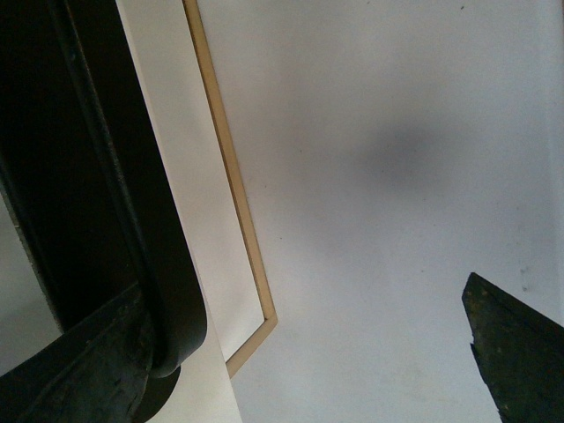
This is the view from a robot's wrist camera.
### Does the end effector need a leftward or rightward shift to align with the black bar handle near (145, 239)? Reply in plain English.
With respect to the fingers, the black bar handle near (145, 239) is located on the left.

